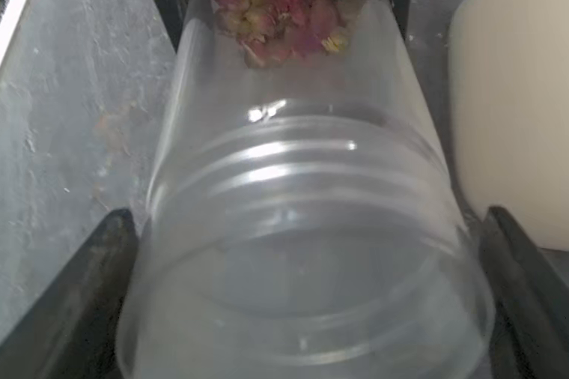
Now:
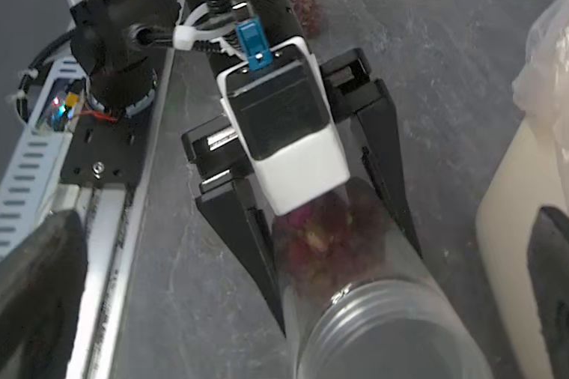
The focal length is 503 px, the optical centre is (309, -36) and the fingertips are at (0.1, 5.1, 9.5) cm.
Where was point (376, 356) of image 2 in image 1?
[300, 267]
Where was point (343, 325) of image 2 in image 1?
[259, 180]
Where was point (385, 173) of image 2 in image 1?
out of view
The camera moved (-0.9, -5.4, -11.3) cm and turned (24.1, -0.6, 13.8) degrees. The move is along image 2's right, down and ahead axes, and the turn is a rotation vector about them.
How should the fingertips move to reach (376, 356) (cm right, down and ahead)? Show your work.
In image 1: (300, 267)
Lens distortion: small
Corrected for the turn = (300, 267) rotated by (-24.1, 0.6, -13.8) degrees = (445, 672)
Shift in y = 672 - 356 = 316 px
Pixels from centre = 672 - (-36) = 708 px
Depth = (focal length × move down - pixels from centre × move ahead) / shift = (503 × (-5.4) - 708 × (-11.3)) / 316 = (-2716.2 - (-8000.4)) / 316 = 5284.2 / 316 = 16.7 cm
Right of the camera ≈ 2.2 cm
Down from the camera ≈ 12.2 cm
Offset = (right, down, depth) - fingertips = (2.2, 12.2, 16.7) - (0.1, 5.1, 9.5) = (2.1, 7.1, 7.2) cm
Between the fingers? no
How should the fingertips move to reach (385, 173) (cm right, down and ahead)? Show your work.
In image 1: out of view, so can't triangulate
Estimated depth ≈ 25.0 cm
Right of the camera ≈ 3.7 cm
Down from the camera ≈ 9.7 cm
Offset = (right, down, depth) - fingertips = (3.7, 9.7, 25.0) - (0.1, 5.1, 9.5) = (3.6, 4.6, 15.5) cm
Between the fingers? no
